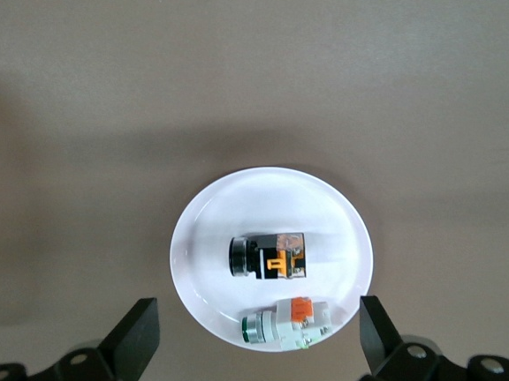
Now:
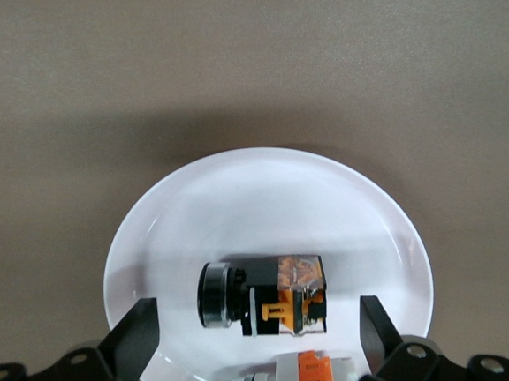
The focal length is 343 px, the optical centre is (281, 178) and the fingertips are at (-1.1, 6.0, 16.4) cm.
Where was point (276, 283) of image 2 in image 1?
[275, 247]
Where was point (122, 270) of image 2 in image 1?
[180, 242]
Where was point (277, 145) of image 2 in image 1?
[276, 164]
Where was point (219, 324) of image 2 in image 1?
[242, 273]
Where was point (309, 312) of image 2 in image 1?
[295, 264]
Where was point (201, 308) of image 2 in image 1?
[231, 263]
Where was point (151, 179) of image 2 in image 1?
[197, 186]
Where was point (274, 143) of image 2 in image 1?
[274, 162]
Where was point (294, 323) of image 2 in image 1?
[286, 271]
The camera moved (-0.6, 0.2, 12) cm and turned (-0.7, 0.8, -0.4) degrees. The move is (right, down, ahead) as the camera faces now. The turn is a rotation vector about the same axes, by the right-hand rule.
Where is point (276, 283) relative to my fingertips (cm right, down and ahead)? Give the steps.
In image 1: (275, 247)
Lens distortion: small
With the camera's turn undone = (275, 247) rotated by (0.7, -0.8, 0.4) degrees = (270, 243)
Shift in y = 243 - 283 = -40 px
Pixels from centre = 243 - 178 = 65 px
Depth = (focal length * move down - pixels from centre * move ahead) / shift = (343 * 0.2 - 65 * 12) / (-40) = (68.6 - 780) / (-40) = -711.4 / (-40) = 17.8 cm
Right of the camera = (x - centre x) * depth / focal length = (276 - 281) * 17.8 / 343 = -0.3 cm
Down from the camera = (y - centre y) * depth / focal length = (283 - 178) * 17.8 / 343 = 5.4 cm
From the fingertips = (right, down, depth) - fingertips = (-0.3, 5.4, 17.8) - (-1.1, 6.0, 16.4) = (0.8, -0.6, 1.4) cm
Between the fingers? maybe
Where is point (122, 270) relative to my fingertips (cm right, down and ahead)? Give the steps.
In image 1: (180, 242)
Lens distortion: small
With the camera's turn undone = (180, 242) rotated by (0.7, -0.8, 0.4) degrees = (175, 237)
Shift in x = 175 - 122 = 53 px
Pixels from centre = 175 - 281 = -106 px
Depth = (focal length * move right - pixels from centre * move ahead) / shift = (343 * (-0.6) - (-106) * 12) / 53 = (-205.8 - (-1272)) / 53 = 1066.2 / 53 = 20.1 cm
Right of the camera = (x - centre x) * depth / focal length = (122 - 281) * 20.1 / 343 = -9.3 cm
Down from the camera = (y - centre y) * depth / focal length = (270 - 178) * 20.1 / 343 = 5.4 cm
From the fingertips = (right, down, depth) - fingertips = (-9.3, 5.4, 20.1) - (-1.1, 6.0, 16.4) = (-8.2, -0.6, 3.7) cm
Between the fingers? no
